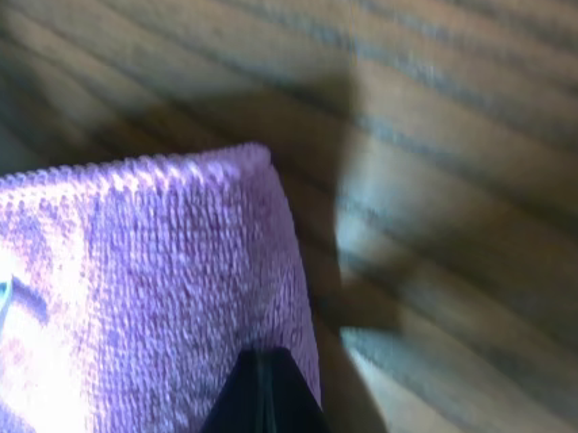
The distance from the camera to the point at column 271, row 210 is 0.095 metres.
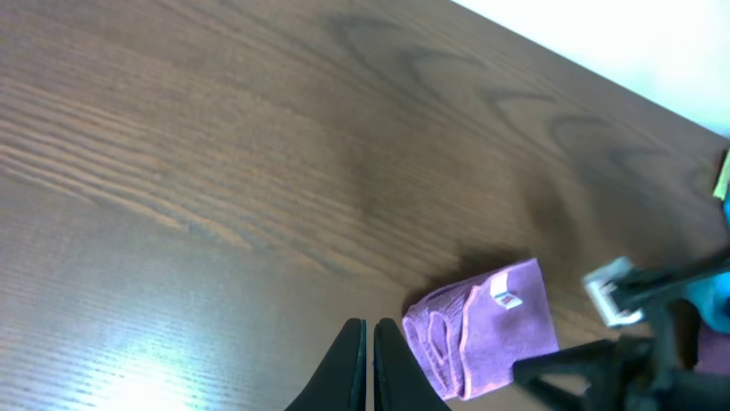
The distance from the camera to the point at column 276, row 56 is 0.378 metres.
